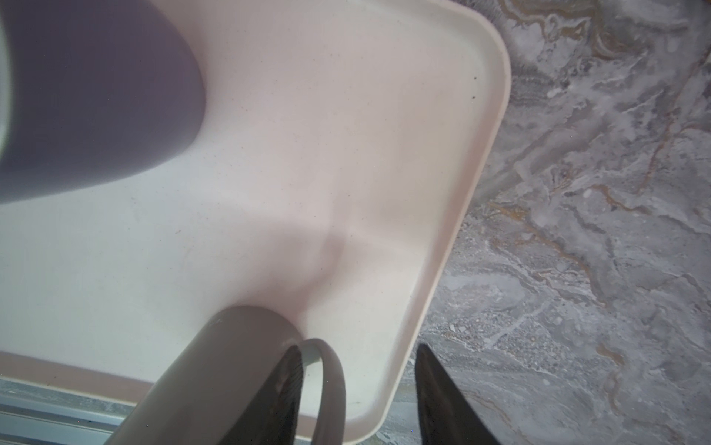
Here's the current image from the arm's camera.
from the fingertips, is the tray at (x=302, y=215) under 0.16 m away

Yes.

